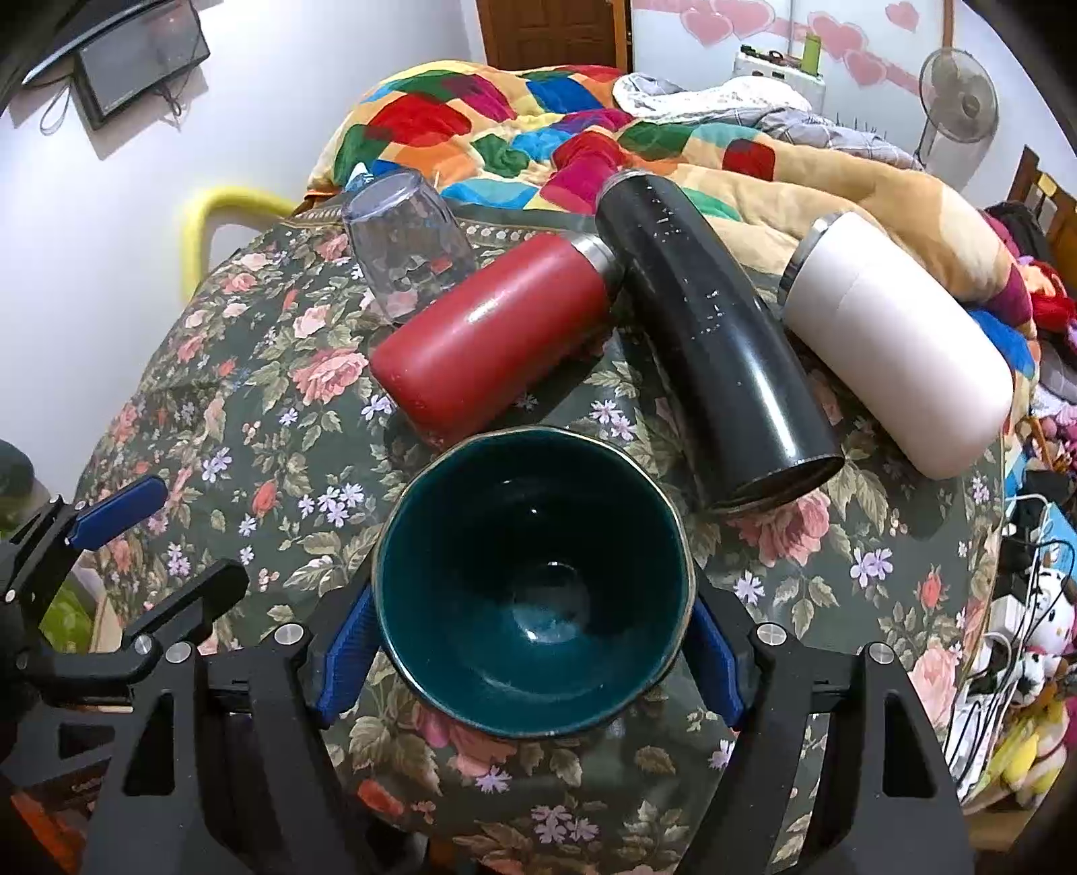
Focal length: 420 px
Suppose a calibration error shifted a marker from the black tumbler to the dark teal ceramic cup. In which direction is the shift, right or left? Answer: left
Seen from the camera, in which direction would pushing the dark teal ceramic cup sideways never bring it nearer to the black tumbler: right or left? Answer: left
